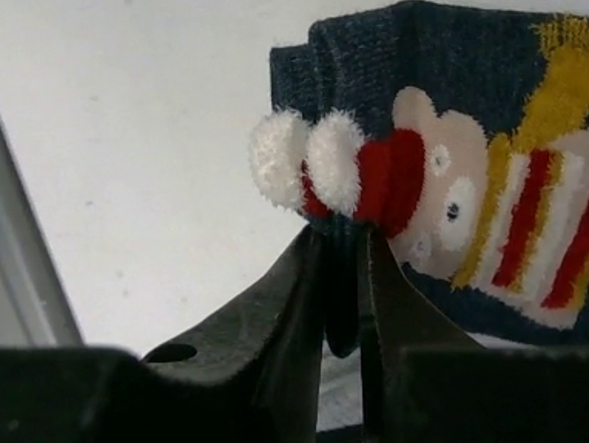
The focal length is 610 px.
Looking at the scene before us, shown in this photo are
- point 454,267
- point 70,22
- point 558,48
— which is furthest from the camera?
point 70,22

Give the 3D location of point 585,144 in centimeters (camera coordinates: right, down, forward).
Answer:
(6.3, -1.6, 12.5)

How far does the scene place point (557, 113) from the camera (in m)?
0.124

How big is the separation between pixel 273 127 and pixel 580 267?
77mm

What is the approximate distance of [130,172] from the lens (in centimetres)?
21.1

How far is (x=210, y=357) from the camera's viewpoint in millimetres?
76

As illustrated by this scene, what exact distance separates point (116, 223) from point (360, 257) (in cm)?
12.8

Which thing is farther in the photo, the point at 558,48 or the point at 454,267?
the point at 454,267

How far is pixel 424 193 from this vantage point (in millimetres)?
135

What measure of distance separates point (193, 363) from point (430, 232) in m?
0.079

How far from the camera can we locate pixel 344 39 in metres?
0.123

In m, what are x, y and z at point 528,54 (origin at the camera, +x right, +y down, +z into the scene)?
(0.050, -0.036, 0.123)

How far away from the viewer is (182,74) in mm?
182

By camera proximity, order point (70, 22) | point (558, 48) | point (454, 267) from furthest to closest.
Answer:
point (70, 22)
point (454, 267)
point (558, 48)

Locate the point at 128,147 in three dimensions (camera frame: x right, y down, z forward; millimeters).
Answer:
(-54, -25, 206)

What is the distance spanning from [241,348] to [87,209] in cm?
16.5

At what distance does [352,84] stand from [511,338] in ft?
0.245

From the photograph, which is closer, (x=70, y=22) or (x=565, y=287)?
(x=565, y=287)

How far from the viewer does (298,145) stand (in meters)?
0.128

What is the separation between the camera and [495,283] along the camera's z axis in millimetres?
141

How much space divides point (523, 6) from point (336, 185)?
59 millimetres

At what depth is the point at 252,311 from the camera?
95 millimetres

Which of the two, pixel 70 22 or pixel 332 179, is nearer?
pixel 332 179
